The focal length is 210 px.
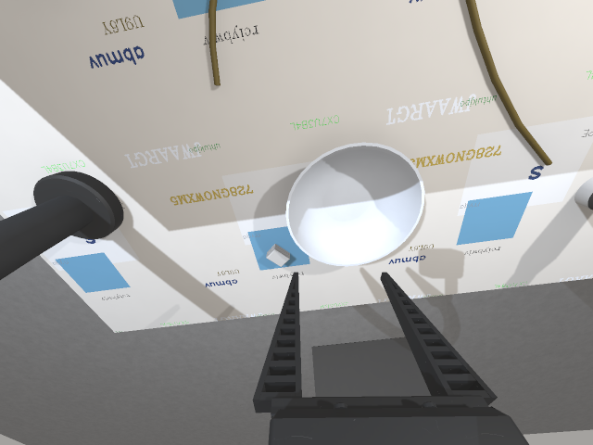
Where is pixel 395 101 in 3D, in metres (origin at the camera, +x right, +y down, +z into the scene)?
(0.106, -0.129, 0.227)

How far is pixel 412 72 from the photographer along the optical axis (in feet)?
0.70

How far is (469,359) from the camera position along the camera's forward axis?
2023mm

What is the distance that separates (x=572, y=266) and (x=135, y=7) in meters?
0.67

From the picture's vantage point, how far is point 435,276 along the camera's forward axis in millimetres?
355

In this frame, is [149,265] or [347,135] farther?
[149,265]

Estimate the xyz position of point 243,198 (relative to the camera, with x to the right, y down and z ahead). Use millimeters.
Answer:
(-71, -31, 281)

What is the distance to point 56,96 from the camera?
8.70 inches

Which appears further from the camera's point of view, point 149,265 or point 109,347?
point 109,347

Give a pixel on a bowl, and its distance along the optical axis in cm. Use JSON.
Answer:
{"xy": [355, 204], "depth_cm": 28.2}

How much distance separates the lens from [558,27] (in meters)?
0.20

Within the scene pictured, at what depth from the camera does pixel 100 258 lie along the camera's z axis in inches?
12.88

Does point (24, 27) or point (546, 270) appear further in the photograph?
point (546, 270)

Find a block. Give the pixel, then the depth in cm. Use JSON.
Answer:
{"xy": [278, 255], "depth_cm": 30.8}

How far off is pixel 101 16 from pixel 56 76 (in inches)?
3.12

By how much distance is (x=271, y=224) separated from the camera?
0.30 metres

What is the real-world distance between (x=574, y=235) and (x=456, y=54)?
0.33 meters

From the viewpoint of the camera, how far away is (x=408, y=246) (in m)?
0.32

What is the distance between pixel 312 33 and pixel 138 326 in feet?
1.78
